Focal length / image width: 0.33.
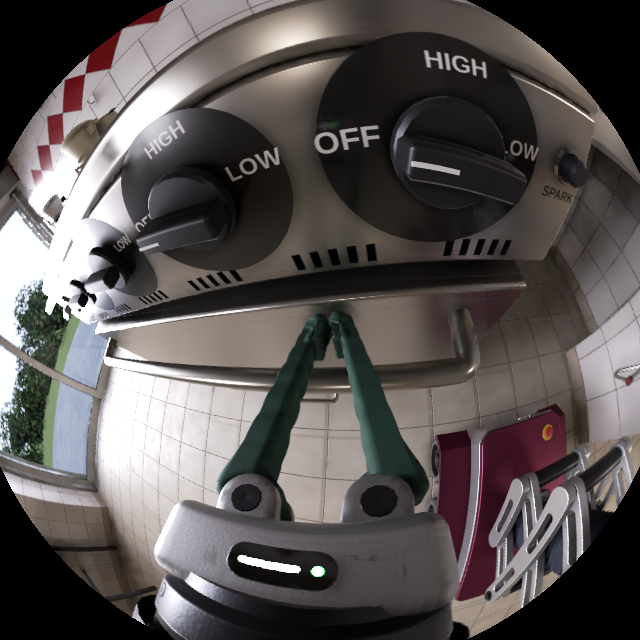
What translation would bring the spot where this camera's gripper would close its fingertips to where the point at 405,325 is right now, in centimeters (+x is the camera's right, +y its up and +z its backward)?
(7.1, 0.1, -1.1)

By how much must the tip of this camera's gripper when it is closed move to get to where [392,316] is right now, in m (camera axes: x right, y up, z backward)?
(0.053, 0.009, 0.002)

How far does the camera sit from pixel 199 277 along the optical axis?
0.501ft

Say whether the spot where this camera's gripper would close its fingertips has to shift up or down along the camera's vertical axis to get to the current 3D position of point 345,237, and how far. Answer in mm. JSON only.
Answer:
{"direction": "up", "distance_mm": 54}

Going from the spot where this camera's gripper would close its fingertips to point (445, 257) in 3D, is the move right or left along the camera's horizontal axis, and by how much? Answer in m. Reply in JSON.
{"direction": "right", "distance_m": 0.076}

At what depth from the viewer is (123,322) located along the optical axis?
244 millimetres

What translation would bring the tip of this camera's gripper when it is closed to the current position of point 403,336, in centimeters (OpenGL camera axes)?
(7.8, -1.1, -3.4)

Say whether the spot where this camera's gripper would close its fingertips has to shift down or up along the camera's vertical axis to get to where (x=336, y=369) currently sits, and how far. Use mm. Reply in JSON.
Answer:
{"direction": "down", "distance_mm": 32}

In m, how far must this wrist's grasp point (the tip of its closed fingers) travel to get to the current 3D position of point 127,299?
0.248

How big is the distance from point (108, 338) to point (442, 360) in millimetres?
601

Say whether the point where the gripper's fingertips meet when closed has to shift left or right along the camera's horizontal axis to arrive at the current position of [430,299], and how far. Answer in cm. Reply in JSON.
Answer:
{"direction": "right", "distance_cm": 7.5}

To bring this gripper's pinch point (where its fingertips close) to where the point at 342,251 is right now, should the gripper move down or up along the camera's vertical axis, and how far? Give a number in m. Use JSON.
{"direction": "up", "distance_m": 0.049}

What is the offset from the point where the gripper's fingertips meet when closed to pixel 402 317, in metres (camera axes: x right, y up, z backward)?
(0.062, 0.008, 0.002)

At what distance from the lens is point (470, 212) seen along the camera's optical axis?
3.34 inches

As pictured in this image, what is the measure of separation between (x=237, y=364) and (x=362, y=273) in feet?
0.927

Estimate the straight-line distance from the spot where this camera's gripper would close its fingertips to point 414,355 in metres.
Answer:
0.153

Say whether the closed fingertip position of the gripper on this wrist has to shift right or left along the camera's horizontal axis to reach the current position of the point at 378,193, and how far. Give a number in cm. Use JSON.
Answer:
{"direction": "right", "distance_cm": 2.0}

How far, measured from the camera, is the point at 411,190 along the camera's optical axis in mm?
73

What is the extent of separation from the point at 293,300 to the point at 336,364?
0.558ft

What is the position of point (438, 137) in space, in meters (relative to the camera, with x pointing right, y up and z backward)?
(0.044, 0.068, -0.049)
